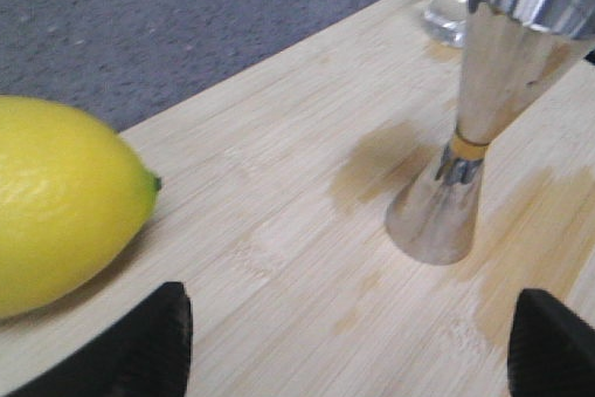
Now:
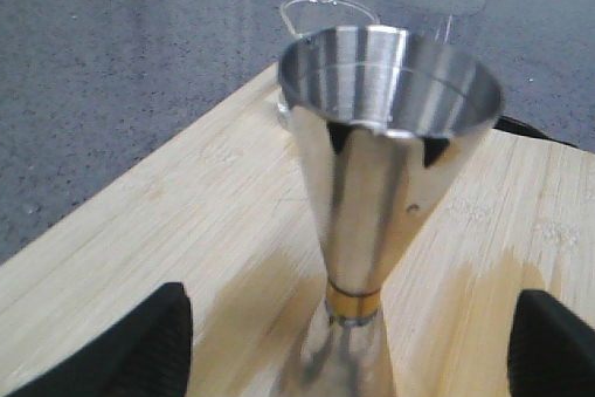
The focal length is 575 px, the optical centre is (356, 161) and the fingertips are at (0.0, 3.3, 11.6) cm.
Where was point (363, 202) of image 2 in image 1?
[496, 73]
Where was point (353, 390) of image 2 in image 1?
[450, 213]
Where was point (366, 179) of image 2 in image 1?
[503, 57]
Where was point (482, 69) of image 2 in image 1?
out of view
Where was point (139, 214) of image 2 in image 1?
[311, 72]
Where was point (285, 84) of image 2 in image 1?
out of view
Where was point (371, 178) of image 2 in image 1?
[506, 57]
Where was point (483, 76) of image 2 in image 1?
out of view
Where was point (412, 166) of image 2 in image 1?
[540, 54]
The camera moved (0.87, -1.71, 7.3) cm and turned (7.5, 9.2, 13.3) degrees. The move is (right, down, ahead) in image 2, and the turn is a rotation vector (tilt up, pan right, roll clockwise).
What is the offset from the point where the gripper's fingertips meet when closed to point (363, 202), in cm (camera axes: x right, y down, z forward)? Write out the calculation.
Match in image 1: (496, 73)
Lens distortion: small
Without the rotation = (496, 73) rotated by (-7.5, -9.2, -13.3) degrees = (386, 131)
Shift in y = 131 - 202 = -71 px
Pixels from centre = 131 - 161 = -30 px
Depth = (focal length × move down - pixels from centre × move ahead) / shift = (575 × (-1.71) - (-30) × 7.3) / (-71) = (-983.25 - (-219)) / (-71) = -764.25 / (-71) = 10.8 cm
Right of the camera = (x - centre x) × depth / focal length = (363 - 356) × 10.8 / 575 = 0.1 cm
Down from the camera = (y - centre y) × depth / focal length = (202 - 161) × 10.8 / 575 = 0.8 cm
From the fingertips = (right, down, depth) - fingertips = (0.1, 0.8, 10.8) - (0.0, 3.3, 11.6) = (0.1, -2.5, -0.8) cm
Between the fingers? no
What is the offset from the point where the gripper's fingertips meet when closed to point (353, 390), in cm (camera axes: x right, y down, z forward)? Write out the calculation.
Match in image 1: (450, 213)
Lens distortion: small
Without the rotation = (450, 213) rotated by (-7.5, -9.2, -13.3) degrees = (377, 276)
Shift in y = 276 - 390 = -114 px
Pixels from centre = 276 - 161 = 115 px
Depth = (focal length × move down - pixels from centre × move ahead) / shift = (575 × (-1.71) - 115 × 7.3) / (-114) = (-983.25 - 839.5) / (-114) = -1822.75 / (-114) = 16.0 cm
Right of the camera = (x - centre x) × depth / focal length = (353 - 356) × 16.0 / 575 = -0.1 cm
Down from the camera = (y - centre y) × depth / focal length = (390 - 161) × 16.0 / 575 = 6.4 cm
From the fingertips = (right, down, depth) - fingertips = (-0.1, 6.4, 16.0) - (0.0, 3.3, 11.6) = (-0.1, 3.1, 4.4) cm
Between the fingers? no
